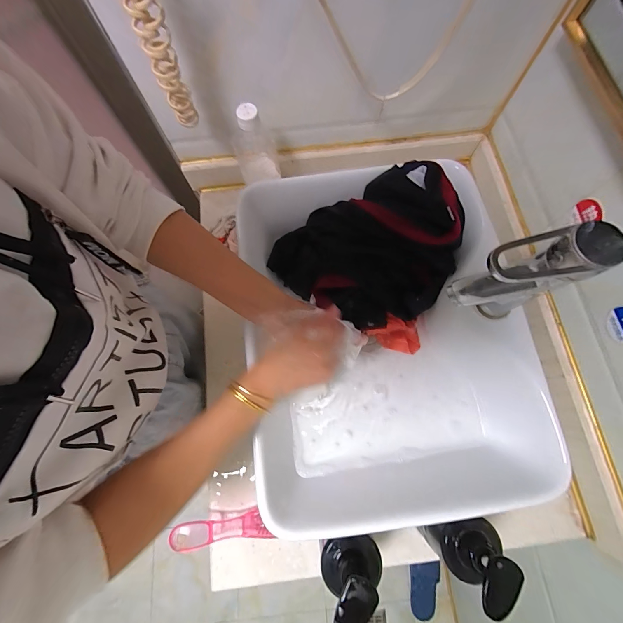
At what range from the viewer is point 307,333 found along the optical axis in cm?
30.2

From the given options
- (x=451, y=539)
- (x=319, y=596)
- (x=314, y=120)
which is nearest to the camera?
(x=451, y=539)

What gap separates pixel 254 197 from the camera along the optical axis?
1.583ft

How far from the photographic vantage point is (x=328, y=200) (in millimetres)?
488

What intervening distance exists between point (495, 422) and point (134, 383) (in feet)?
1.507

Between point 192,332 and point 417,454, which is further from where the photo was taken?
point 192,332

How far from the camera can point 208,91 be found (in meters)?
0.450

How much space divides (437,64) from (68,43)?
540 mm

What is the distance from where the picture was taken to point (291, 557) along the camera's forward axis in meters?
0.441

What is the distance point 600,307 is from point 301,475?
473mm

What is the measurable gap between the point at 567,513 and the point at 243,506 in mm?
493

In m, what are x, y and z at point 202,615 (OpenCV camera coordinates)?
(-0.377, 1.056, 1.038)

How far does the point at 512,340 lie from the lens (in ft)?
1.353

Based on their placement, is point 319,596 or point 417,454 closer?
point 417,454

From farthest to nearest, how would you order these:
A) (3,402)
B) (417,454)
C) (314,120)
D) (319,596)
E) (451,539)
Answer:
(319,596) → (314,120) → (417,454) → (451,539) → (3,402)

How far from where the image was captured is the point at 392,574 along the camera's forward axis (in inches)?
41.55

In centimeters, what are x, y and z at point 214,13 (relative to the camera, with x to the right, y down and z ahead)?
(-11.2, -34.1, 34.3)

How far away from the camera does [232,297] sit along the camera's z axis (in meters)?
0.329

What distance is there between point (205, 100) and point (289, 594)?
4.757ft

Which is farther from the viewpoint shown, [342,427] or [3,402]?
[342,427]

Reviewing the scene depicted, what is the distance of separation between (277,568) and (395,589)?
0.916 metres

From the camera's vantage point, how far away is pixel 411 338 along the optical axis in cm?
48.7

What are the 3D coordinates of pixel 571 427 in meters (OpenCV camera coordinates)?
(0.400, 0.177, 0.459)
